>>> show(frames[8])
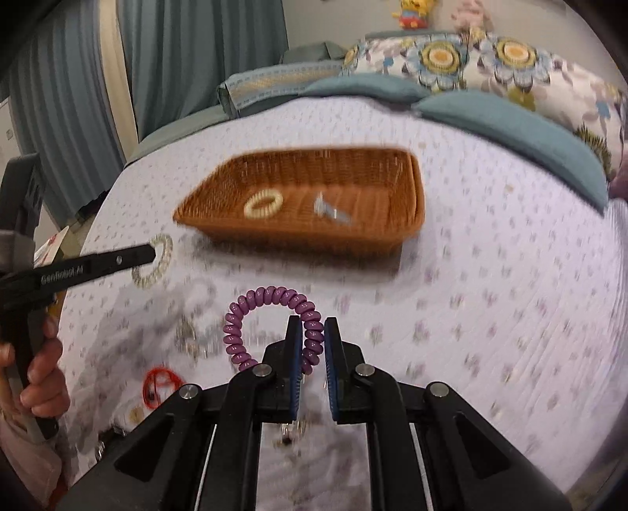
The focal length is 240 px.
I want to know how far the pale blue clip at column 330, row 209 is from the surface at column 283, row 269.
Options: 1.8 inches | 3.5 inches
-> 3.5 inches
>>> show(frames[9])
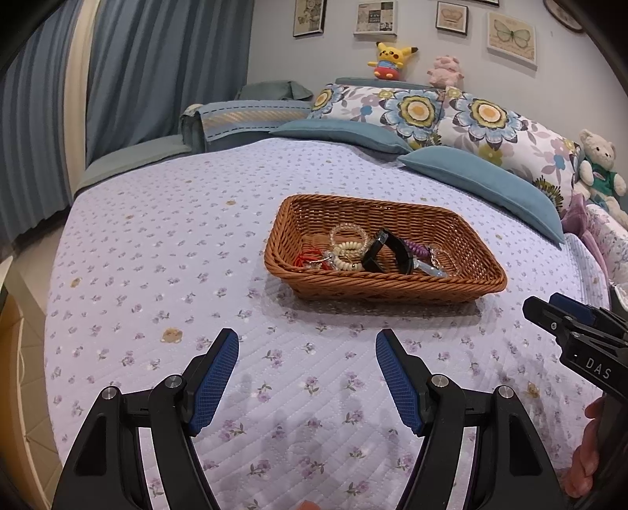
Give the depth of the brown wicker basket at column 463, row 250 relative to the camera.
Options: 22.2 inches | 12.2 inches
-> 12.2 inches
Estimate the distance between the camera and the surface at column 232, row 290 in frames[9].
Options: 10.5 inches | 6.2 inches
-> 10.5 inches
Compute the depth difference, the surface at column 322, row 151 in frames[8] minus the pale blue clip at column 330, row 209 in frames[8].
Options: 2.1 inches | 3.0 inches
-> 2.1 inches
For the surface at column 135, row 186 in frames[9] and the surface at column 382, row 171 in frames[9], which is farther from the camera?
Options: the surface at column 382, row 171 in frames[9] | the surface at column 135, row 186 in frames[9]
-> the surface at column 382, row 171 in frames[9]
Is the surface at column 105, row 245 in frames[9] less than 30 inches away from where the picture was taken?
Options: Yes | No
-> Yes
